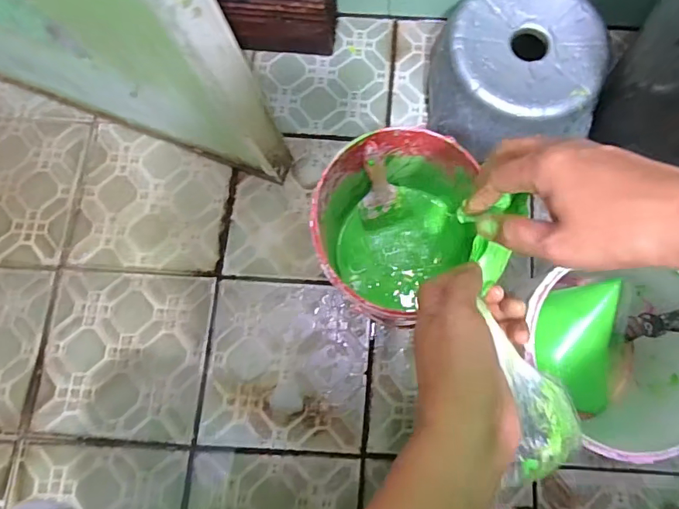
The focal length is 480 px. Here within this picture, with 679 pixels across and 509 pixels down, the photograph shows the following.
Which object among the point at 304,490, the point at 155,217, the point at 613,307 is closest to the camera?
the point at 613,307

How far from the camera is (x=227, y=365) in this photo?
0.63 m

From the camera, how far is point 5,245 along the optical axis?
2.269ft

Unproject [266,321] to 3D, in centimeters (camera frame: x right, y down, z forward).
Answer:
(-8.9, 8.3, 63.5)

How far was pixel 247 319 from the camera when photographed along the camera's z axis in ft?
2.10

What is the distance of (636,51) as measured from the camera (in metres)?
0.48

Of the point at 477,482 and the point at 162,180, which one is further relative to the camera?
the point at 162,180

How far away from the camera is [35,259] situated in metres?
0.69

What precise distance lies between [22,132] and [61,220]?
147 millimetres

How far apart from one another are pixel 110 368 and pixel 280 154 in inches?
13.29

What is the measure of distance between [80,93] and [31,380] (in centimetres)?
36.0

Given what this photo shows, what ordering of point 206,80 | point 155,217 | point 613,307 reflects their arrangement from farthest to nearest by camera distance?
point 155,217 → point 613,307 → point 206,80

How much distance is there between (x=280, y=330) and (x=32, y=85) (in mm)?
462

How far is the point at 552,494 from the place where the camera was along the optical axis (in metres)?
0.56

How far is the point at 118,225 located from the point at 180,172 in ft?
0.35

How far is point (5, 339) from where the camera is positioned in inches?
26.54

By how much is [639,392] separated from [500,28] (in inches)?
17.81

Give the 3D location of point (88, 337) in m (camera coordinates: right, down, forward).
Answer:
(-0.309, 0.101, 0.656)

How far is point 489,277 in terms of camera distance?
34.3 centimetres

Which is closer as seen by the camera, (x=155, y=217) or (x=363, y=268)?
(x=363, y=268)

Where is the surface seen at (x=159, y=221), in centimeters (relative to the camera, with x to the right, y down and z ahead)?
(-23.5, -4.6, 67.4)

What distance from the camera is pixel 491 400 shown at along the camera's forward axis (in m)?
0.26

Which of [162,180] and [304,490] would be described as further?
[162,180]
